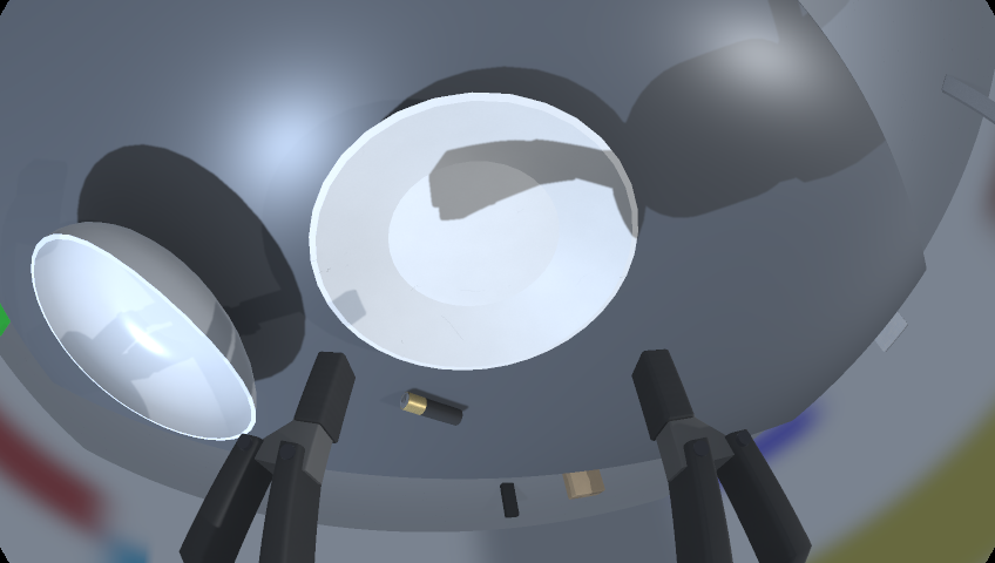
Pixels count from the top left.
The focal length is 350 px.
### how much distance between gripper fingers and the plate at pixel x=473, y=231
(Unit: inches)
Close to 3.1 inches.

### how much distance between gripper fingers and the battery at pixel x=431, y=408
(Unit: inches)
Close to 6.6 inches.

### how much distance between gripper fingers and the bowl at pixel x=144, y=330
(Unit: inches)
Close to 10.6 inches.

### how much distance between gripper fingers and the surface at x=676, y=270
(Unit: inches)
Close to 6.3 inches.

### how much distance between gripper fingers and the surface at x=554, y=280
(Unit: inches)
Close to 3.7 inches.

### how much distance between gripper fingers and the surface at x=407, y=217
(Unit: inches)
Close to 3.3 inches.

